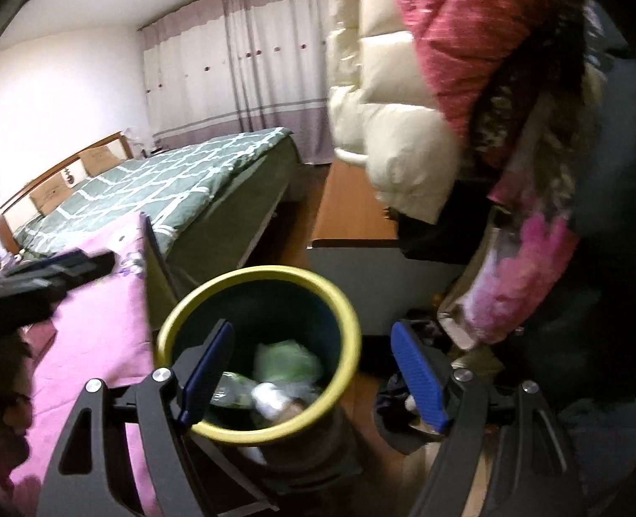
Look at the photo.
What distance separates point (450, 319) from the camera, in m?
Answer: Roughly 0.31 m.
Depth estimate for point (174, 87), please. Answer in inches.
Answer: The depth is 93 in.
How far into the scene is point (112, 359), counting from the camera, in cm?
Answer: Maybe 18 cm.
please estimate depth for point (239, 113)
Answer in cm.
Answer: Close to 260 cm.
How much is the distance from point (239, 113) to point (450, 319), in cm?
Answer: 312 cm or so.
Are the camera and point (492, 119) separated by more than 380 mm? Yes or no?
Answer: No.
